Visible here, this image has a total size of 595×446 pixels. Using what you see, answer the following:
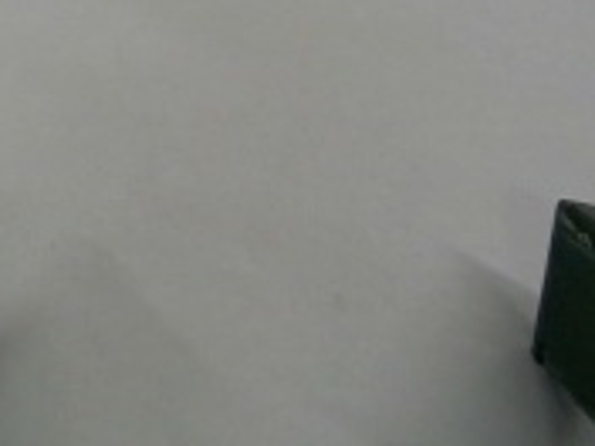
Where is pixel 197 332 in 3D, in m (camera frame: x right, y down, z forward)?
(-0.014, 0.016, 0.105)

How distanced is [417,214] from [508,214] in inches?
0.57

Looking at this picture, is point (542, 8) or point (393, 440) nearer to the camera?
point (393, 440)

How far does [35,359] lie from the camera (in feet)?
0.327

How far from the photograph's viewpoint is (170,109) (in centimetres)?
12.2

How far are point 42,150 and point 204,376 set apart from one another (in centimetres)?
4.6

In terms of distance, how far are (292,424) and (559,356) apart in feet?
0.114

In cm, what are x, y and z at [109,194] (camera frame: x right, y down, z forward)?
(-3.0, -0.5, 11.3)

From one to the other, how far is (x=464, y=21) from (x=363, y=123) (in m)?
0.031

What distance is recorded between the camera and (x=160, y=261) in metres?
0.109

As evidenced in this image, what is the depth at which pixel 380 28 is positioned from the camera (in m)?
0.136

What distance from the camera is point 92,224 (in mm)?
110

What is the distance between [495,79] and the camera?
0.133 m

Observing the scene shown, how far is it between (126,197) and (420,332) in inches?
1.91

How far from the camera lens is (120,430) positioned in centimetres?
9.7

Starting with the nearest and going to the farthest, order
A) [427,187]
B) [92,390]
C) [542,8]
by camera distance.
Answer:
1. [92,390]
2. [427,187]
3. [542,8]

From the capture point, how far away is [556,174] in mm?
125

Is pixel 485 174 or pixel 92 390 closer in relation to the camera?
pixel 92 390

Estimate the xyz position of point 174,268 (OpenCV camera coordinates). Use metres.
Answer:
(-0.019, 0.007, 0.109)

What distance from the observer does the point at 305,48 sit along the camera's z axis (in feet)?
0.431

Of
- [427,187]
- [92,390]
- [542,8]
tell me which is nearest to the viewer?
[92,390]

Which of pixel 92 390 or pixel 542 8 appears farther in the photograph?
pixel 542 8

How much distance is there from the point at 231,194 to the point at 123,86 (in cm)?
2.8
